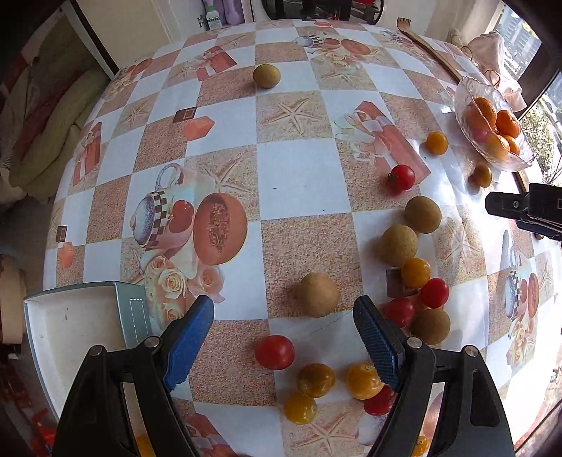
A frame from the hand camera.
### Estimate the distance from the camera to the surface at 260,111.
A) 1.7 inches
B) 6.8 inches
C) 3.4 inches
B

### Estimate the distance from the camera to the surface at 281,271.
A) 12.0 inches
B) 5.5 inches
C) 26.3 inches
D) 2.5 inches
B

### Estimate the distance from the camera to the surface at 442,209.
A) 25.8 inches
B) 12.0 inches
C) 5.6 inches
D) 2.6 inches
C

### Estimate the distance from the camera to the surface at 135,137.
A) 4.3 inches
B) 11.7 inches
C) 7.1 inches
C

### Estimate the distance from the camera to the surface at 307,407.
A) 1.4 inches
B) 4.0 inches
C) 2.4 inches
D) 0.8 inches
B

